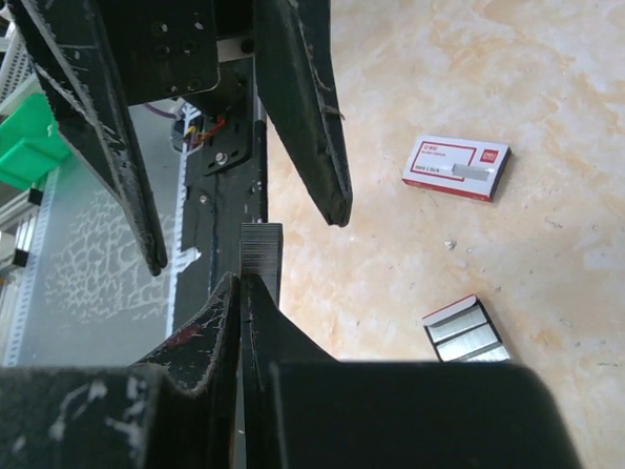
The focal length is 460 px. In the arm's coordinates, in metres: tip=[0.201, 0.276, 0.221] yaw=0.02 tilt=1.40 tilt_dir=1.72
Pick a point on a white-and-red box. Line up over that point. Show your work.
White-and-red box: at (454, 164)
Where the gripper would land: (444, 370)
Error right in the image ≈ 0.039 m
Error up in the image ≈ 0.138 m
Image right, in the arm's axes = (cos(yaw), sin(yaw)) = (cos(0.02), sin(0.02)) = (1.000, 0.020)
Image up, in the arm's axes = (-sin(yaw), cos(yaw)) = (-0.020, 1.000)
Move = error right × image right + error up × image up = 0.039 × (1.000, 0.020) + 0.138 × (-0.020, 1.000) = (0.036, 0.139) m
New position = tip + move = (0.201, 0.276) + (0.036, 0.139) = (0.237, 0.415) m
Length of the move = √(0.036² + 0.139²) = 0.144 m
Lined up before moving (within 0.02 m)? 0.144 ≥ 0.02, so no
